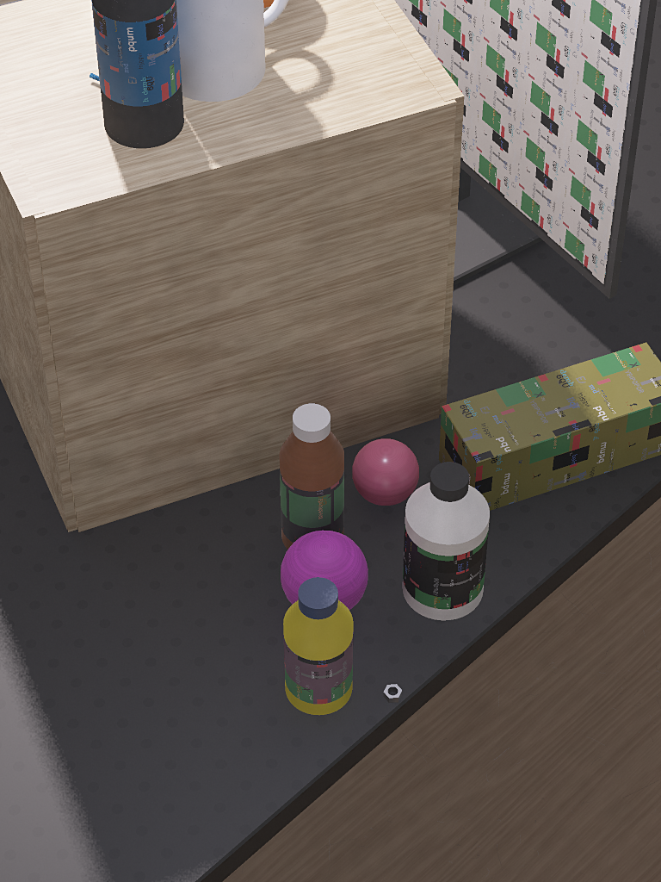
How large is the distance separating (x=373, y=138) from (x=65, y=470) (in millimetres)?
377

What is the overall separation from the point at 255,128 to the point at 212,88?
47mm

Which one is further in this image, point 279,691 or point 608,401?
point 608,401

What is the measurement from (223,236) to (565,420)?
352 mm

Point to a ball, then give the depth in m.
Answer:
(326,563), 1.690 m

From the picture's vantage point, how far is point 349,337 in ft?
5.779

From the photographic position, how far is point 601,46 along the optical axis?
1.710 metres

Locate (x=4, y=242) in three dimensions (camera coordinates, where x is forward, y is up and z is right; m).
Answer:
(1.650, 0.153, -0.251)

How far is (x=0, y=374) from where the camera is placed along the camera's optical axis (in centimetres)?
190.7

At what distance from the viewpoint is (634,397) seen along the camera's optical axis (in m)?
1.806

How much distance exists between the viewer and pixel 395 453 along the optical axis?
1783 millimetres

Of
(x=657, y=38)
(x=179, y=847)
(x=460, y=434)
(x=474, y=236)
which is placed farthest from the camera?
(x=657, y=38)

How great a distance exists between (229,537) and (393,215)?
31.2cm

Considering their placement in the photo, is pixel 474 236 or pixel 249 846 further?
pixel 474 236

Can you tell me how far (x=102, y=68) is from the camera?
5.071 feet

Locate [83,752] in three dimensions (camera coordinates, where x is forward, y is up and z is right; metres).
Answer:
(1.652, -0.240, -0.191)

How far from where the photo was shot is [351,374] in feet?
5.892

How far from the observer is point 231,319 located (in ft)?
5.548
